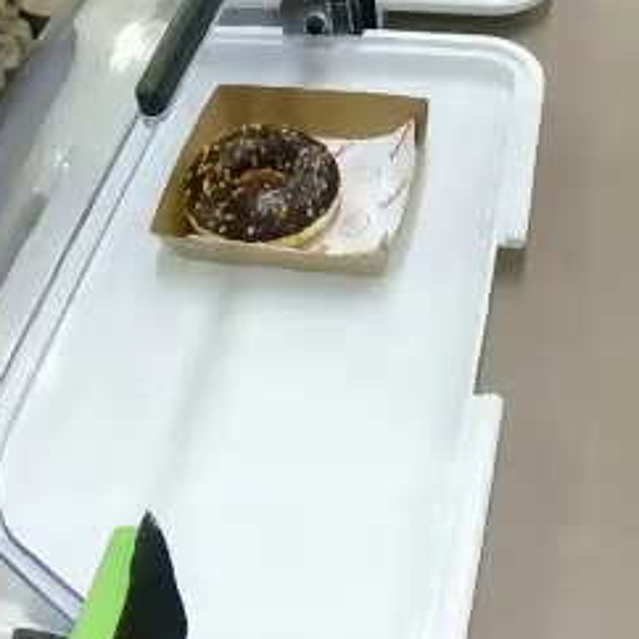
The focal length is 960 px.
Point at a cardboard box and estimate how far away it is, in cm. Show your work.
Position in the image: (326, 112)
Opposite edges: (175, 167), (417, 188)
Size in pixels = √((417 − 175)² + (188 − 167)²) = 243 px
True size ≈ 14.6 cm
Distance from the camera = focal length × true size ÷ size in pixels = 960 × 14.6 ÷ 243 = 57.7 cm
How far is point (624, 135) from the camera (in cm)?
59.8
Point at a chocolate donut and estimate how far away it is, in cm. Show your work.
Position in the image: (268, 183)
Opposite edges: (186, 184), (339, 184)
Size in pixels = 339 − 186 = 153 px
True size ≈ 9.1 cm
Distance from the camera = focal length × true size ÷ size in pixels = 960 × 9.1 ÷ 153 = 57.1 cm
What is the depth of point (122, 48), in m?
0.385
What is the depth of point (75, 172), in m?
0.348
